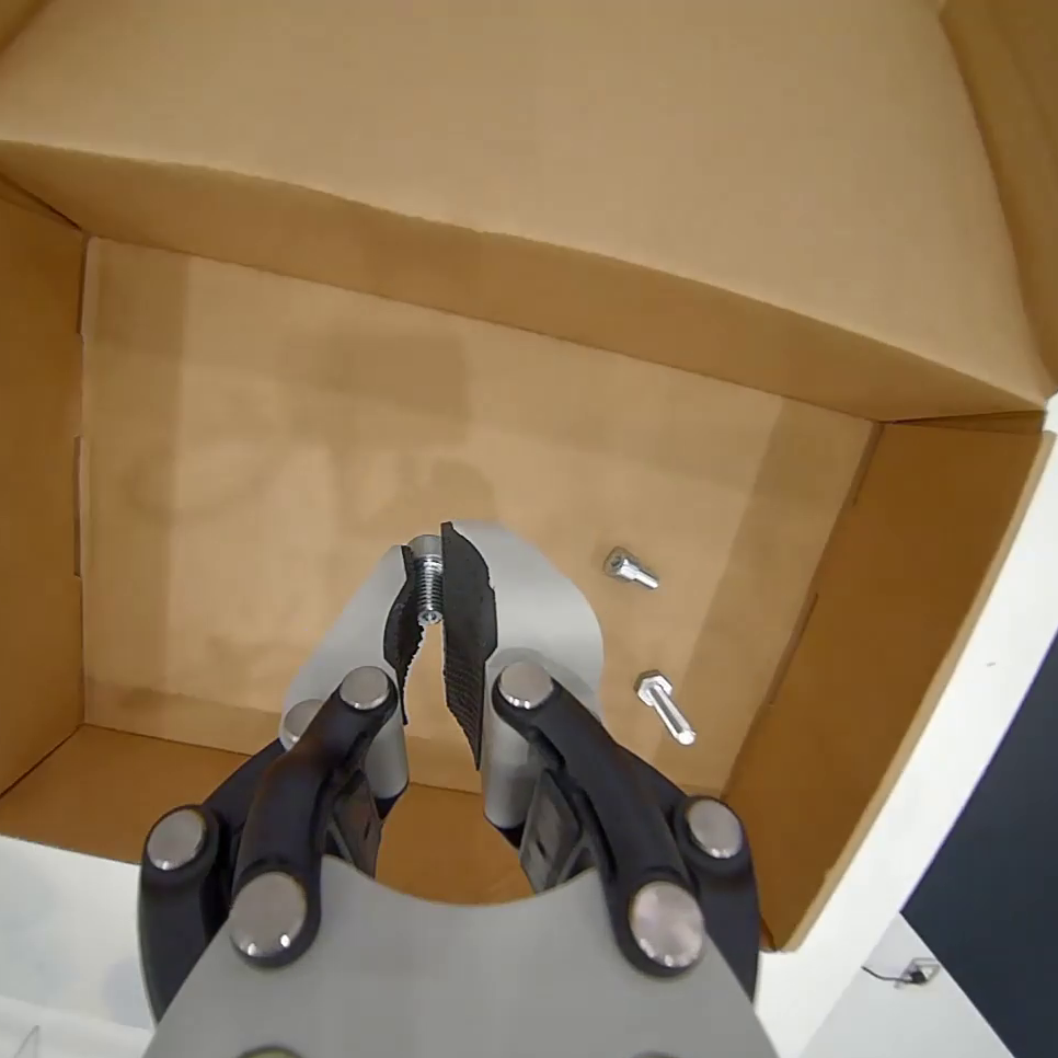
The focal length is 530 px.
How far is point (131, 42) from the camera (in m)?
0.121
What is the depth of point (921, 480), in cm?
17.5
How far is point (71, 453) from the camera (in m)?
0.199
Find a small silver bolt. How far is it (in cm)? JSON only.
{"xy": [619, 564], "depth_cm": 21.0}
